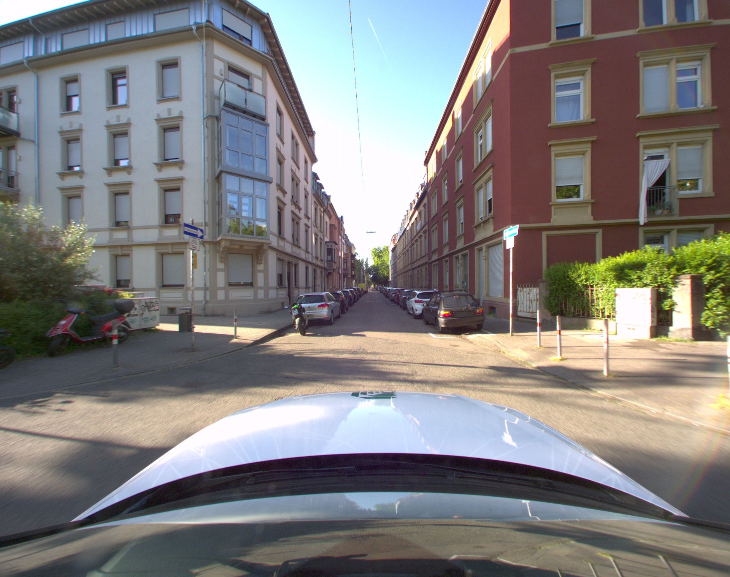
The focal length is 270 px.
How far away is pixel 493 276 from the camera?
13.8 metres

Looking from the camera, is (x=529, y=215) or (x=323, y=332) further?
(x=529, y=215)

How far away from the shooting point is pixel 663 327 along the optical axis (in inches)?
283

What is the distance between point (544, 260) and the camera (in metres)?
11.4

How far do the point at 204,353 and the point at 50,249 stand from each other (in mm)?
5696

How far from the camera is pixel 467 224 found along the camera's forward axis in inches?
676

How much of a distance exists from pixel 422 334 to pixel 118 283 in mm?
17138

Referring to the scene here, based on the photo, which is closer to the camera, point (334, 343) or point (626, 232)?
point (334, 343)

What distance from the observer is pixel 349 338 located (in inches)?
334

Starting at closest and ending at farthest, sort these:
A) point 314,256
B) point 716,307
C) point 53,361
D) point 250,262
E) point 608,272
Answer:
point 53,361 → point 716,307 → point 608,272 → point 250,262 → point 314,256

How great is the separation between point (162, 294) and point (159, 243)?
8.79ft

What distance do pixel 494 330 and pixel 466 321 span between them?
1088 mm

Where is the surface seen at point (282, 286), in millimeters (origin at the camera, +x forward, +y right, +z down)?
(18219, -5834, -40)

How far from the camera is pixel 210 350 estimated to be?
714cm

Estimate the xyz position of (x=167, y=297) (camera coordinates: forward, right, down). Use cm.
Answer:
(1454, -1077, 57)

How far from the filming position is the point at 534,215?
1144 cm

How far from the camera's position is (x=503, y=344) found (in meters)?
7.49

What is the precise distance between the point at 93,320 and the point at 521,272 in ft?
47.1

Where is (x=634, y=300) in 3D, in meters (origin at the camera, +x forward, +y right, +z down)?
(7.48, 7.24, 0.37)

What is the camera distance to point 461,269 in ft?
60.3

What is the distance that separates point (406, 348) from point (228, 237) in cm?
1077

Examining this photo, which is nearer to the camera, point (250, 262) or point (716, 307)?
point (716, 307)

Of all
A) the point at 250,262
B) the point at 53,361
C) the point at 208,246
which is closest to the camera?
the point at 53,361
